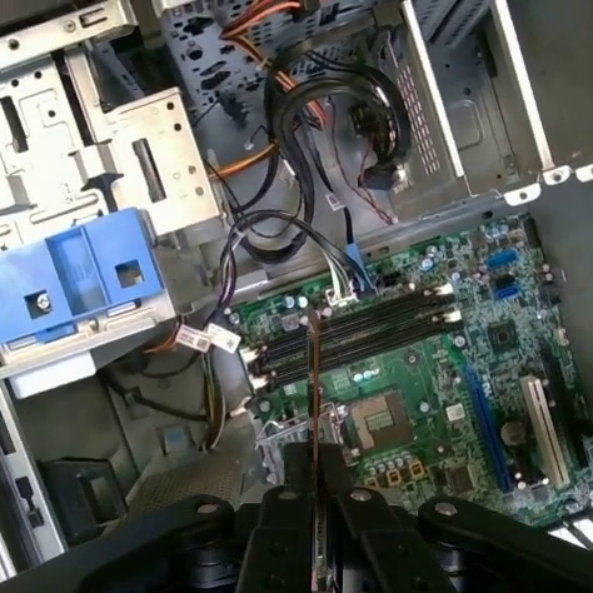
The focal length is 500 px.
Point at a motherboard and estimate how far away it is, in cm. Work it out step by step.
Pixel: (454, 397)
Opposite edges: (257, 444), (572, 359)
Size in the image = sqrt((572 - 257)^2 + (444 - 359)^2) = 326 px
Actual size: about 25.1 cm
Distance from the camera = focal length * actual size / size in the image = 500 * 25.1 / 326 = 38.5 cm
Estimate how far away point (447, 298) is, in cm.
35.6
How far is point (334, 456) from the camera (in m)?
0.150
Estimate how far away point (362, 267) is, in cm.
35.6
